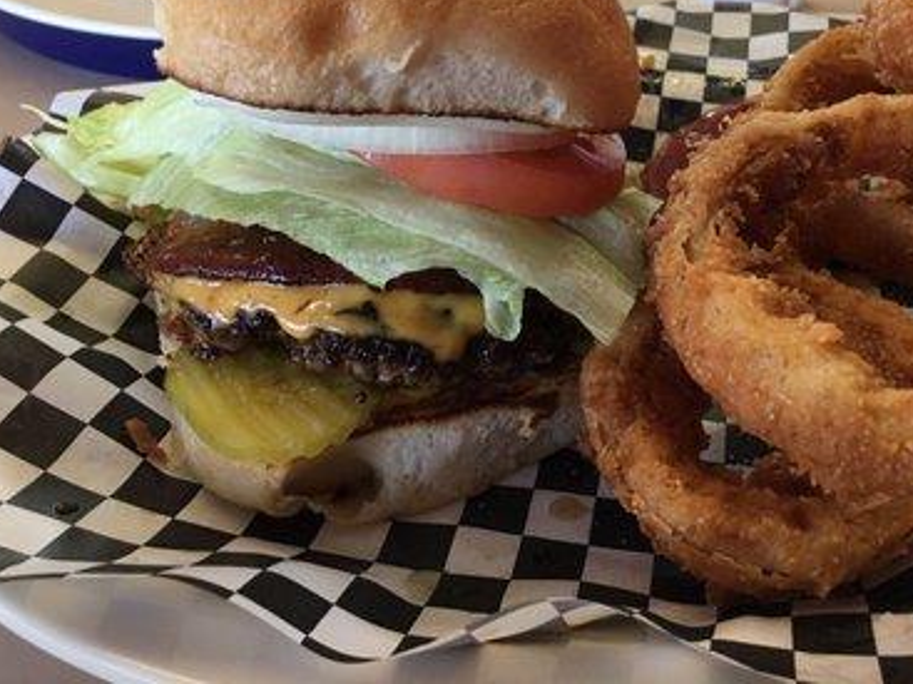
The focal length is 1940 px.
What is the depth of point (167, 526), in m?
0.39
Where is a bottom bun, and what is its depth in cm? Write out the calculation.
Location: (394, 458)
Endpoints: (180, 473), (578, 429)
Size in pixels = sqrt((578 - 180)**2 + (473 - 429)**2) = 400 px
Actual size ~ 8.5 cm
Distance = focal length * actual size / size in pixels = 1940 * 8.5 / 400 = 41.2 cm
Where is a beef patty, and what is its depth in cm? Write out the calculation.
Location: (332, 349)
Endpoints: (128, 264), (575, 364)
Size in pixels = sqrt((575 - 128)**2 + (364 - 264)**2) = 458 px
Actual size ~ 9.8 cm
Distance = focal length * actual size / size in pixels = 1940 * 9.8 / 458 = 41.5 cm
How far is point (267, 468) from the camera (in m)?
0.40
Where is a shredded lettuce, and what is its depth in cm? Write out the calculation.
Location: (352, 207)
Endpoints: (33, 138), (640, 287)
Size in pixels = sqrt((640 - 33)**2 + (287 - 138)**2) = 625 px
Actual size ~ 13.3 cm
Distance = focal length * actual size / size in pixels = 1940 * 13.3 / 625 = 41.3 cm
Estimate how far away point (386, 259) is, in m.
0.40
